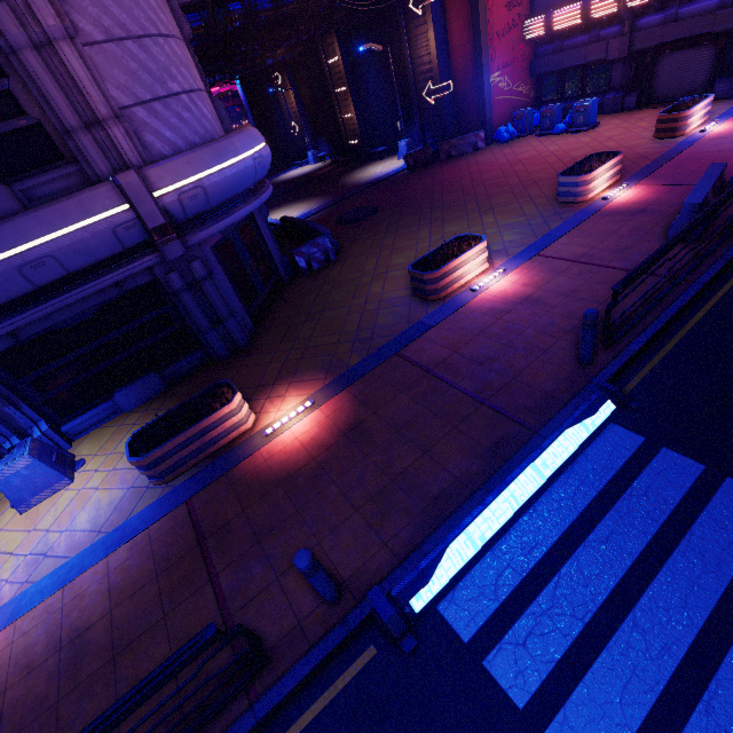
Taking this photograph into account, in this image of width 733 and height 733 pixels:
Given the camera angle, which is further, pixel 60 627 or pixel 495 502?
pixel 60 627

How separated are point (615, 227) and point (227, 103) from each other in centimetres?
5142

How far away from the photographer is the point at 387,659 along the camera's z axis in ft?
13.7

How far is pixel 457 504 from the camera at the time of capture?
5.13 meters

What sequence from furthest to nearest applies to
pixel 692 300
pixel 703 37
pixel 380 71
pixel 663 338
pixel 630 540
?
pixel 380 71 > pixel 703 37 > pixel 692 300 > pixel 663 338 > pixel 630 540

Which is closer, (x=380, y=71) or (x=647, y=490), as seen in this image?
(x=647, y=490)

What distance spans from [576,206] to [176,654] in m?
13.8

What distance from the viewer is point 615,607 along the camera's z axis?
3965 mm

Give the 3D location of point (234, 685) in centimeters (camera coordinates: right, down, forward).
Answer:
(-150, 361, 414)

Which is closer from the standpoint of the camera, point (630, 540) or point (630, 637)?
point (630, 637)

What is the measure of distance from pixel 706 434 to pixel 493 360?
10.6 ft

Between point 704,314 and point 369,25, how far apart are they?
26.1 metres

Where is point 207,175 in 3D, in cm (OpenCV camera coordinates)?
(-344, -413, 794)

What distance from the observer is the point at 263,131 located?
137ft

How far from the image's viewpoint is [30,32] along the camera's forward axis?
618 cm

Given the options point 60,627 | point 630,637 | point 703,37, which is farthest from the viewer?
point 703,37

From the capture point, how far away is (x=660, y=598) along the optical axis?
3.92 meters

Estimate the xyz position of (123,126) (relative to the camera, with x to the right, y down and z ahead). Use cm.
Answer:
(-482, -475, 726)

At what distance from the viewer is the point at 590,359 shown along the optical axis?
6.29m

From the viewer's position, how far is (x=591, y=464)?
17.2 ft

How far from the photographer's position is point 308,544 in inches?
208

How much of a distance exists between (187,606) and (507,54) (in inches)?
1030

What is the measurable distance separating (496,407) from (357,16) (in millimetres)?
24556
